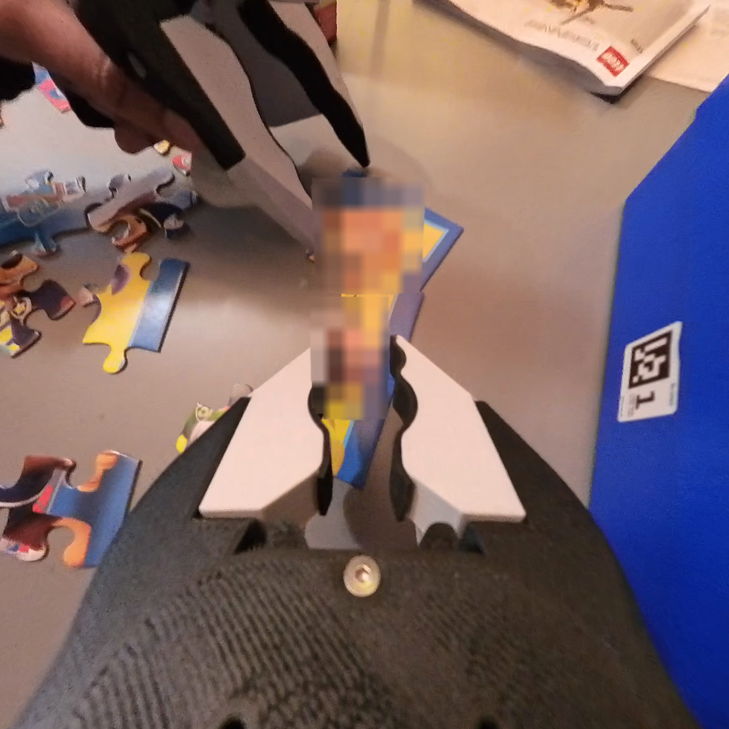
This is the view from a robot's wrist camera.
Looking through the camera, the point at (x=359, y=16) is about 25.5 cm away.
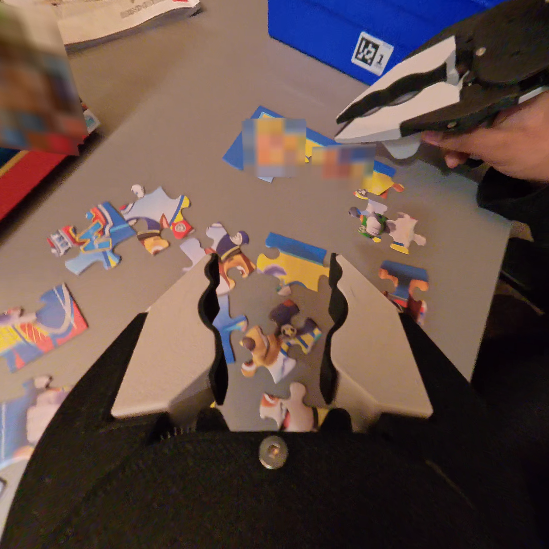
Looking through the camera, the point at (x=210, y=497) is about 4.3 cm away.
